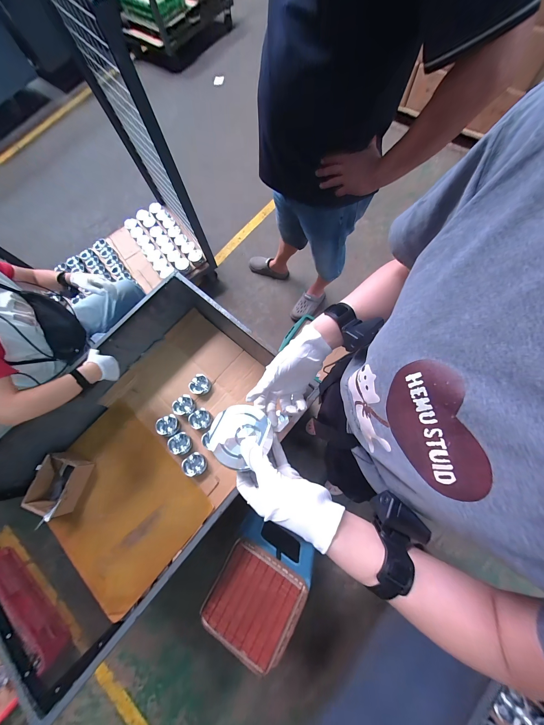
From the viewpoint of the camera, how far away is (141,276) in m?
1.522

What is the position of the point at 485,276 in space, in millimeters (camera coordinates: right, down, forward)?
(162, -65, 185)

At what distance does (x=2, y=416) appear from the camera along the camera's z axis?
0.601m

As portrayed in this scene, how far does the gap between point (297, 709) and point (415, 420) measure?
1608mm

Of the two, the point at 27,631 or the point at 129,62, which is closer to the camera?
the point at 129,62

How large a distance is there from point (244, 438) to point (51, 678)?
165.9 cm

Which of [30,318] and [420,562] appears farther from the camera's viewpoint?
[30,318]

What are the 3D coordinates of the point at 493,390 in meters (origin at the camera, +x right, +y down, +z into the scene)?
(0.163, 0.020, 0.178)

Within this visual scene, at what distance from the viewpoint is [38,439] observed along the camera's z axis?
935 millimetres

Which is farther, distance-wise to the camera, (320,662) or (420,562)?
(320,662)

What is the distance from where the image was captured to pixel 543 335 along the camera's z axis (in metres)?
0.154

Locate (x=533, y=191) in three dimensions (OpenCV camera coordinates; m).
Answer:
(0.175, -0.115, 0.162)

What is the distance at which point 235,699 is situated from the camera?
1089 millimetres

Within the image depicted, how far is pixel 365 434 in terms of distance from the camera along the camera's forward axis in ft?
1.047

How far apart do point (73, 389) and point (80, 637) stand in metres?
1.305

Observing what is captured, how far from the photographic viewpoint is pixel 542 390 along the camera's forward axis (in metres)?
0.154

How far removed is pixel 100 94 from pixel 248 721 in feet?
9.372

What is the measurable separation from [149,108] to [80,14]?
276mm

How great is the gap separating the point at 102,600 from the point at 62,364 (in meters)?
0.866

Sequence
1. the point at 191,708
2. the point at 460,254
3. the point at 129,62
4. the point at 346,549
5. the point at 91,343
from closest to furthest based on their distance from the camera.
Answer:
the point at 460,254
the point at 346,549
the point at 129,62
the point at 91,343
the point at 191,708

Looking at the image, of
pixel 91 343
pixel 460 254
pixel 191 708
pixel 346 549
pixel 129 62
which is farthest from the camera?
pixel 191 708

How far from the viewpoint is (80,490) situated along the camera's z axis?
3.136 ft

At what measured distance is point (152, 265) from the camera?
1521 millimetres
